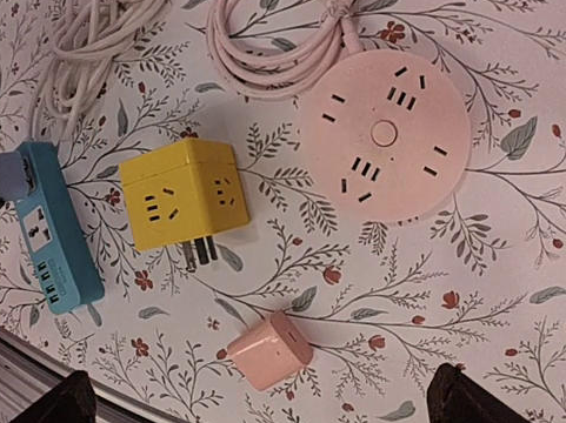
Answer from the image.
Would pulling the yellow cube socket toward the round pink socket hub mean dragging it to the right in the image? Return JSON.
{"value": "yes"}
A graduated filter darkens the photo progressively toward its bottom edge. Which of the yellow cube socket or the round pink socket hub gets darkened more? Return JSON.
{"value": "the yellow cube socket"}
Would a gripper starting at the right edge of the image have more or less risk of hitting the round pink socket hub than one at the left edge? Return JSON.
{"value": "more"}
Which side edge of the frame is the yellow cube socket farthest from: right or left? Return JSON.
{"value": "right"}
